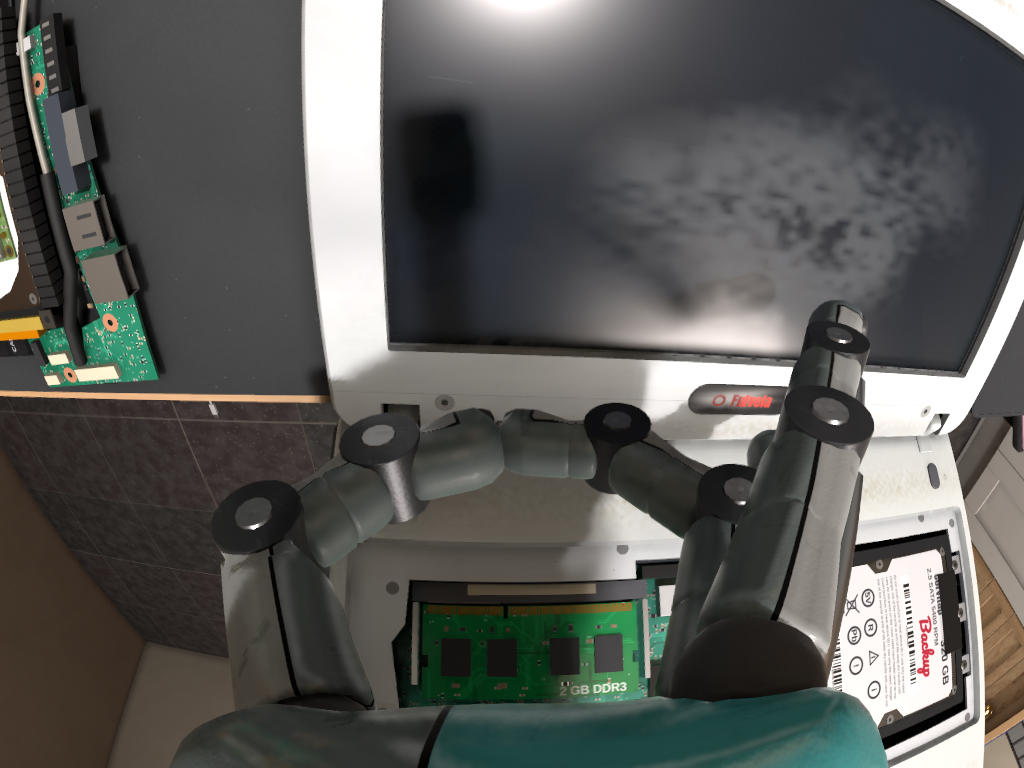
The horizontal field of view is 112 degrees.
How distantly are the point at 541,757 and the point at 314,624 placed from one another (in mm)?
47

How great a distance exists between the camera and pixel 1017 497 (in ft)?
3.385

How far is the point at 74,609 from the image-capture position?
1408 millimetres

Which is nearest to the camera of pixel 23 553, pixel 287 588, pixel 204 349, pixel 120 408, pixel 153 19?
pixel 287 588

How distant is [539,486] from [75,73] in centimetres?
19.6

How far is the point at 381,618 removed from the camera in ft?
0.472

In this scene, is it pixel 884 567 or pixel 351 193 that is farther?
pixel 884 567

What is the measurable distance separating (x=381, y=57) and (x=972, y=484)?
204.0cm

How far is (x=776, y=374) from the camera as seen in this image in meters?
0.155

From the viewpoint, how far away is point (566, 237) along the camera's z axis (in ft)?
0.434

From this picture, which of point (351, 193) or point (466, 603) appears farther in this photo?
point (466, 603)

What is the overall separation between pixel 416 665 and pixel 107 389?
0.155 meters

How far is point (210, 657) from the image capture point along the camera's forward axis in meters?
1.873

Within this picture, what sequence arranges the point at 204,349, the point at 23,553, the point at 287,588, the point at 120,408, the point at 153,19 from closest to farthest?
the point at 287,588
the point at 153,19
the point at 204,349
the point at 120,408
the point at 23,553

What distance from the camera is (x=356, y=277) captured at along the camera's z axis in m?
0.130

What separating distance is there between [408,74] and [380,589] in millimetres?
142

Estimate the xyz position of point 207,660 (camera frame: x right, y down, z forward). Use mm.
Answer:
(-1373, 1247, 1858)

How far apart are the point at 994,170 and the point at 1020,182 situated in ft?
0.063

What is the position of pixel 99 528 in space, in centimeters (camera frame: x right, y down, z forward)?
(-141.9, 49.7, 136.4)

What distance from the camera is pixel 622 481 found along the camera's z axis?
3.73 inches

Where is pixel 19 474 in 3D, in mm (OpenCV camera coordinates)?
(-1693, 311, 1217)

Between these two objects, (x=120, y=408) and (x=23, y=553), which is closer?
(x=120, y=408)

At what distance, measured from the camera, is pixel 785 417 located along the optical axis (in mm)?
68
